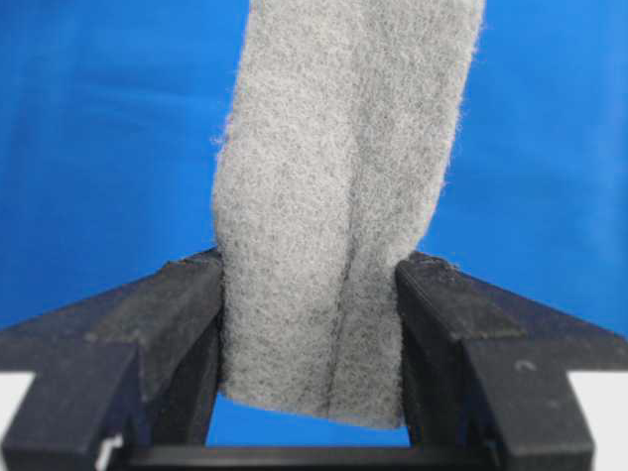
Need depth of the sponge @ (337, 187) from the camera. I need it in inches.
5.4

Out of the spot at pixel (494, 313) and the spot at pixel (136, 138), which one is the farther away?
spot at pixel (136, 138)

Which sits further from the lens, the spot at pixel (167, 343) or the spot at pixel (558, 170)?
spot at pixel (558, 170)

